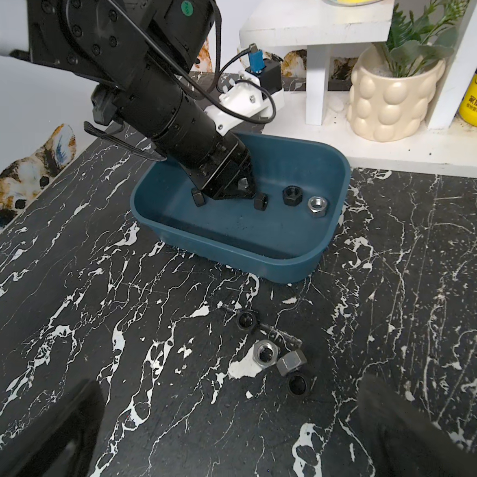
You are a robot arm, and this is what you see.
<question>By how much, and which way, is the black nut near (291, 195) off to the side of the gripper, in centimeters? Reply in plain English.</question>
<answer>Approximately 7.7 cm right.</answer>
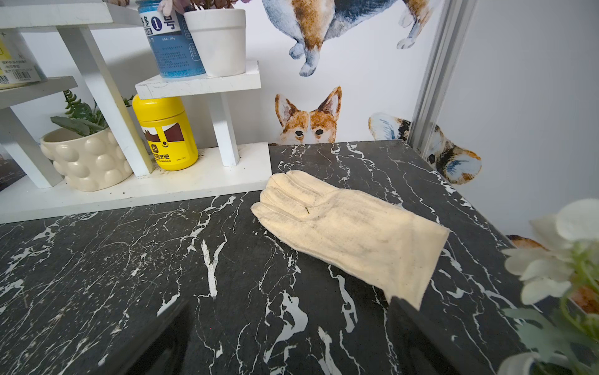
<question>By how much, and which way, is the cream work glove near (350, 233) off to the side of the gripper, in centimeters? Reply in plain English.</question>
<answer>Approximately 7.0 cm right.</answer>
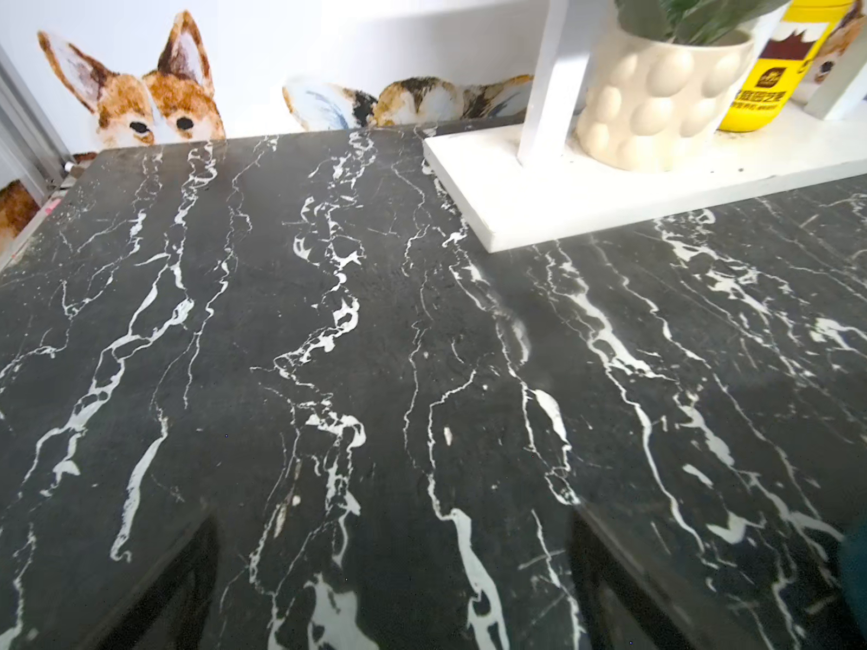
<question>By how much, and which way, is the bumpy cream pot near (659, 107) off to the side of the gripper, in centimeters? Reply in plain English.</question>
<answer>Approximately 19.0 cm right.</answer>
